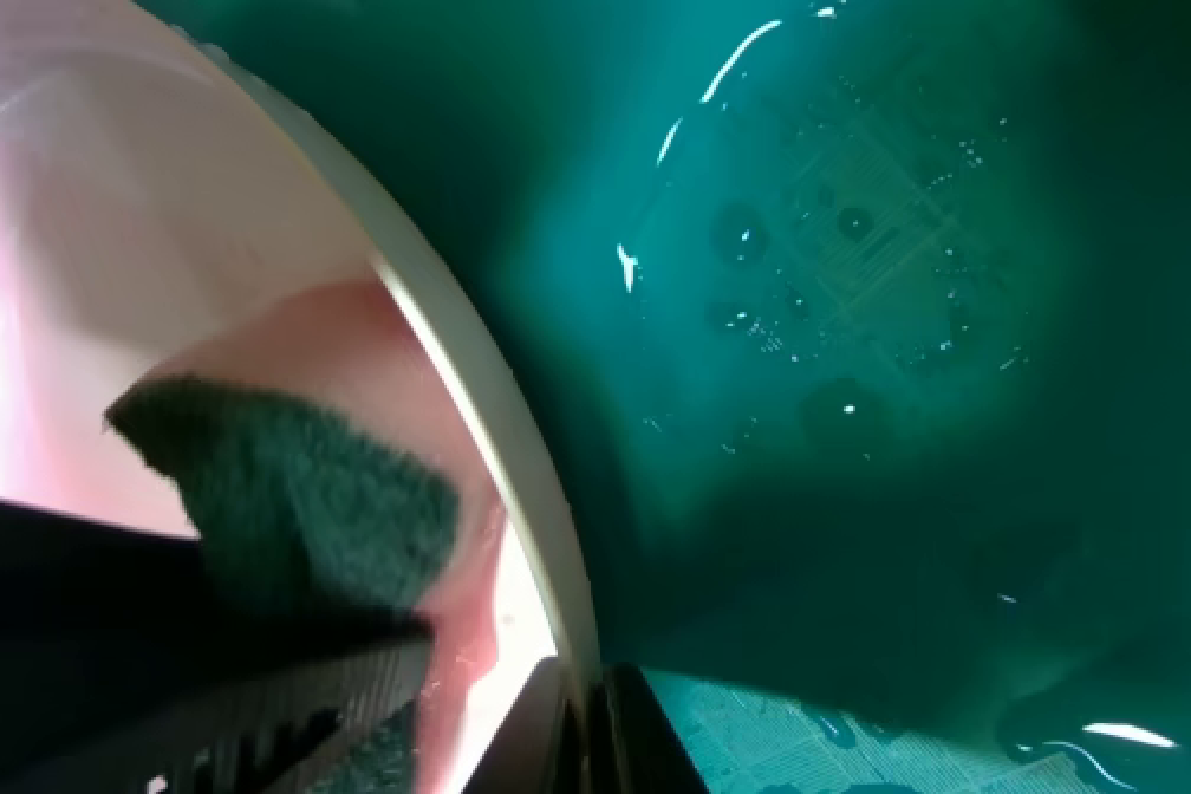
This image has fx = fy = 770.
Could you tell me whether the dark green sponge at x=320, y=511 would fit into a gap 1 cm wide? -> no
Please tell me how long the dark green sponge at x=320, y=511 is. No need to be exact. -> The longest measurement of the dark green sponge at x=320, y=511 is around 5 cm.
Looking at this photo, what's the depth of the dark green sponge at x=320, y=511? No need to be exact. -> The camera is separated from the dark green sponge at x=320, y=511 by 9 cm.
